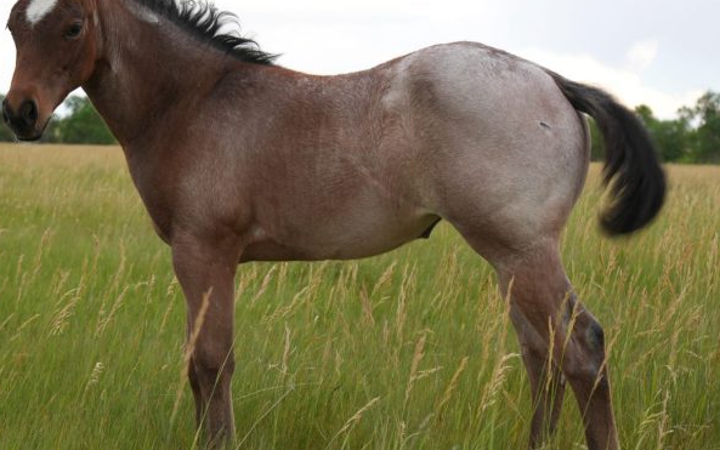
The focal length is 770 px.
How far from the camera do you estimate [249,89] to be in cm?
383

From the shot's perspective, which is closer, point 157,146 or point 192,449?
point 192,449

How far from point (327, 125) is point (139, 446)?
1674mm

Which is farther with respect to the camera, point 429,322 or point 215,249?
point 429,322

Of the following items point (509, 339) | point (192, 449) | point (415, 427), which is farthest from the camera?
point (509, 339)

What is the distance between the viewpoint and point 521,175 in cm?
329

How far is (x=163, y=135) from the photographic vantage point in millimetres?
3786

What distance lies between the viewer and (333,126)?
11.6ft

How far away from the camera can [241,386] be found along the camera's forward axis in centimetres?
439

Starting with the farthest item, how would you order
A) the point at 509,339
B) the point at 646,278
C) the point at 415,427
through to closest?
the point at 646,278
the point at 509,339
the point at 415,427

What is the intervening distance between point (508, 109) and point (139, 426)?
2.21m

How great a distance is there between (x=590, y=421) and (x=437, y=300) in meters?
2.74

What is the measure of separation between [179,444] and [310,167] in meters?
1.45

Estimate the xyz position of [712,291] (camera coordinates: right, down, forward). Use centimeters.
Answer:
(270, 50, 629)

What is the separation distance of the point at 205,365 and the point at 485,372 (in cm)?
165

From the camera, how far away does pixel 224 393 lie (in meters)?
3.63

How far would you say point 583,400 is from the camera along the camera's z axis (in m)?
3.41

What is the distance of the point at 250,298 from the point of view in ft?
19.5

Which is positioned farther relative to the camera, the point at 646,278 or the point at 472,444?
the point at 646,278

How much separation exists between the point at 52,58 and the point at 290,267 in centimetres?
379

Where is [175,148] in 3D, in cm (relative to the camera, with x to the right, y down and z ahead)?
(-91, -38, 372)

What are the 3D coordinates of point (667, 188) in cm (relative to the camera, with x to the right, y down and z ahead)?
(141, -17, 372)

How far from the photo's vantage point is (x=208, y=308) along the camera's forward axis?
11.7 ft
